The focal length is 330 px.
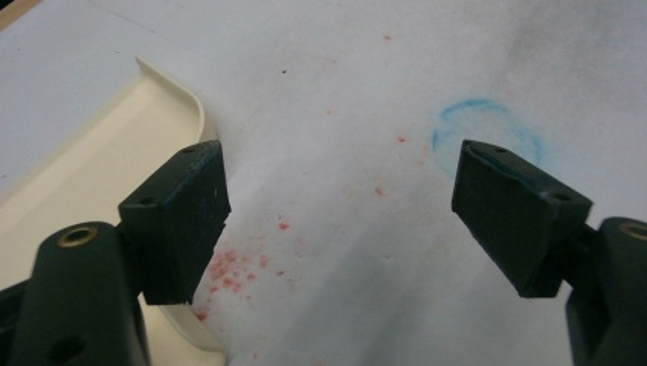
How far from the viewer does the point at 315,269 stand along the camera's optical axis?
13.9 centimetres

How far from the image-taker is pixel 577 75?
0.156 m

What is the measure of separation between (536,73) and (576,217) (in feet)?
0.394

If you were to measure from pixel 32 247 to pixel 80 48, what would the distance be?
0.543ft

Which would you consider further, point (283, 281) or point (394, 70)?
point (394, 70)

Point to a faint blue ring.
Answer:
[490, 128]

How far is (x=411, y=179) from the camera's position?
149mm

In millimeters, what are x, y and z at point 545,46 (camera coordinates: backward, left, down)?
(-168, -113, -70)

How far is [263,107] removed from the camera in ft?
0.614

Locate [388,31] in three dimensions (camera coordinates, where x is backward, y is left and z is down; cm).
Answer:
(-19.5, -3.8, -9.0)

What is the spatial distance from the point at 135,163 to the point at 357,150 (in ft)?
0.406

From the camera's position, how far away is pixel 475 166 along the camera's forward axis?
3.76 inches

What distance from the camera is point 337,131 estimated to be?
16.9 centimetres

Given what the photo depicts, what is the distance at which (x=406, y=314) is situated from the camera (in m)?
0.124

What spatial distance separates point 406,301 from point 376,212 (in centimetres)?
3.8

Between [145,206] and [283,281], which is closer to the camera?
[145,206]

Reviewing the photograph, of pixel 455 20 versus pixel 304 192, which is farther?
pixel 455 20

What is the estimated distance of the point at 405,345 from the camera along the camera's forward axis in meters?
0.120
